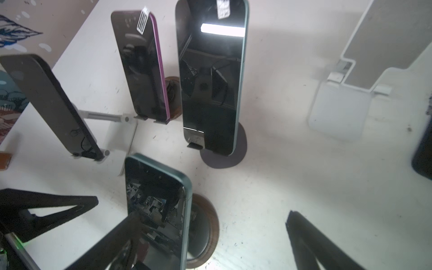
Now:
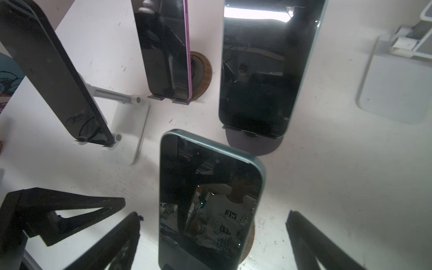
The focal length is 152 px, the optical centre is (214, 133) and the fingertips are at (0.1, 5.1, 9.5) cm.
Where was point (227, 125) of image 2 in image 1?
[191, 144]
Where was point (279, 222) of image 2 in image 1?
[240, 226]
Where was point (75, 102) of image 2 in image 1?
[70, 124]
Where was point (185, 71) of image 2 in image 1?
[161, 97]
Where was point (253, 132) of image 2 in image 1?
[211, 150]
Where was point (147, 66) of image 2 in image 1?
[132, 91]
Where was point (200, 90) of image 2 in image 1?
[179, 110]
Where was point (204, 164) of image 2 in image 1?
[153, 180]
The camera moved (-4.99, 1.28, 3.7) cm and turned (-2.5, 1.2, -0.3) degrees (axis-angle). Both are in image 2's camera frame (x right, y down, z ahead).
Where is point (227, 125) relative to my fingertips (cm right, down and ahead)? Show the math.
Same point in image 1: (191, 144)
Lens distortion: small
With the camera's turn undone = (191, 144) rotated by (2.5, -1.2, 0.3) degrees = (188, 137)
Shift in x = 188 − 227 = -39 px
Pixels from centre = 188 − 214 = -26 px
Depth = (focal length × move right − pixels from centre × move ahead) / shift = (152 × (-4.99) − (-26) × 3.7) / (-39) = (-758.48 − (-96.2)) / (-39) = -662.28 / (-39) = 17.0 cm
Right of the camera = (x − centre x) × depth / focal length = (227 − 214) × 17.0 / 152 = 1.5 cm
Down from the camera = (y − centre y) × depth / focal length = (125 − 133) × 17.0 / 152 = -0.9 cm
From the fingertips = (right, down, depth) − fingertips = (1.5, -0.9, 17.0) − (0.1, 5.1, 9.5) = (1.4, -6.0, 7.5) cm
Between the fingers? no
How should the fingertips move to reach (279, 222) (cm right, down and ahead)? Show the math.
Same point in image 1: (240, 226)
Lens distortion: small
With the camera's turn undone = (240, 226) rotated by (2.5, -1.2, 0.3) degrees = (236, 217)
Shift in x = 236 − 279 = -43 px
Pixels from centre = 236 − 214 = 22 px
Depth = (focal length × move right − pixels from centre × move ahead) / shift = (152 × (-4.99) − 22 × 3.7) / (-43) = (-758.48 − 81.4) / (-43) = -839.88 / (-43) = 19.5 cm
Right of the camera ≈ 8.4 cm
Down from the camera ≈ 10.7 cm
From the fingertips = (right, down, depth) − fingertips = (8.4, 10.7, 19.5) − (0.1, 5.1, 9.5) = (8.3, 5.6, 10.0) cm
Between the fingers? no
